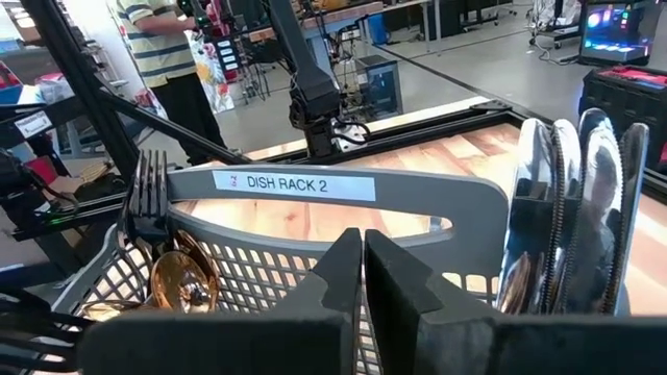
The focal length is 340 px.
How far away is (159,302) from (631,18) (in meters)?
3.617

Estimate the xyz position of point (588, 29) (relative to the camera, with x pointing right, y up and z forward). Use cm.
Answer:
(221.1, 134.5, 290.5)

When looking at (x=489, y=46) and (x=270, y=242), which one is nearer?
(x=270, y=242)

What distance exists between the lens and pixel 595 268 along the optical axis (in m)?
0.116

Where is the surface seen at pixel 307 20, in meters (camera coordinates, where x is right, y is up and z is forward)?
(-0.129, 0.894, 1.831)

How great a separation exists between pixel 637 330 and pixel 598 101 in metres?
2.109

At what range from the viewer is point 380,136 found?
69.2cm

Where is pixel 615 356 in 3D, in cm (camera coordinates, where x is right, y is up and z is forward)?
(3.0, -1.8, 3.5)

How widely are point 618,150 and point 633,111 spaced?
1.862 meters

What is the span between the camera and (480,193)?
5.31 inches

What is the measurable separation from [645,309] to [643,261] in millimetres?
61

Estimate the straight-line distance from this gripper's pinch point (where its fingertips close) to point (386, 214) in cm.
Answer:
37.3

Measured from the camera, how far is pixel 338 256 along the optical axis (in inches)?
3.24

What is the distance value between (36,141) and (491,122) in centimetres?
205.3

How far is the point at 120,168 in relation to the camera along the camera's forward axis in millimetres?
619

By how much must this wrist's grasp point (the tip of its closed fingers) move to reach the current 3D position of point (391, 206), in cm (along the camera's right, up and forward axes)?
(1.6, 0.9, 4.2)

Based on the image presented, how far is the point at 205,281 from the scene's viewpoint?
0.230 metres

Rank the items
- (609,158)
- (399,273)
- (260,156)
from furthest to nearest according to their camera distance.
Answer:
(260,156) → (609,158) → (399,273)

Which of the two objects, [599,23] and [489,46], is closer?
[599,23]

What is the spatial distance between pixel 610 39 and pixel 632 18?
0.190 metres

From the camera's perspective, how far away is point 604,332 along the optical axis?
0.113ft

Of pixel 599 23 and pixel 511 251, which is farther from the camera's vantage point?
pixel 599 23

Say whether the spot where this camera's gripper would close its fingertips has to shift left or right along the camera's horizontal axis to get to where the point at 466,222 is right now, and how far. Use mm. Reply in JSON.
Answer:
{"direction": "right", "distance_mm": 45}

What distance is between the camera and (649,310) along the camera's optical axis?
276mm

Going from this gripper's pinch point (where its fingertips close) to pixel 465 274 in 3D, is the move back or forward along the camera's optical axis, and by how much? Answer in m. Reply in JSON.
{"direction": "forward", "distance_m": 0.040}

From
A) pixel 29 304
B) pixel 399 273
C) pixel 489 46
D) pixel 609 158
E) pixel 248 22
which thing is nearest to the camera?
pixel 399 273

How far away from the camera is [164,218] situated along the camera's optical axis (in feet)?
0.711
